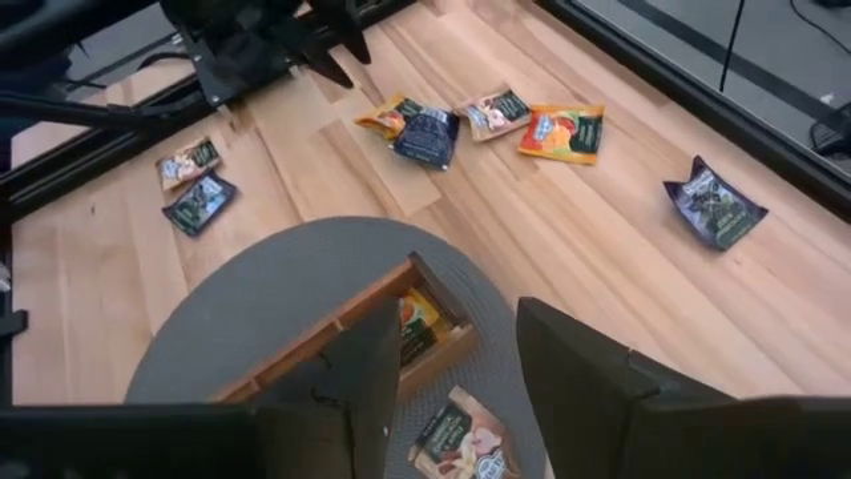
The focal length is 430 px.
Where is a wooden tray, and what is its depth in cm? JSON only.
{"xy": [412, 274], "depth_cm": 35.3}
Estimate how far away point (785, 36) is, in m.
1.508
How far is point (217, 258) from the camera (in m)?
0.456
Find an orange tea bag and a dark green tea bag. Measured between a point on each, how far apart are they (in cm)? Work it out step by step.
Orange tea bag: pixel (565, 127), depth: about 43.9 cm
Dark green tea bag: pixel (722, 214), depth: about 36.2 cm
Offset across the image: about 14.3 cm
Depth offset = 43.9 - 36.2 = 7.7 cm
Total distance = sqrt(offset across the image^2 + depth offset^2) = sqrt(14.3^2 + 7.7^2) = 16.2 cm
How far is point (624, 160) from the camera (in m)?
0.416
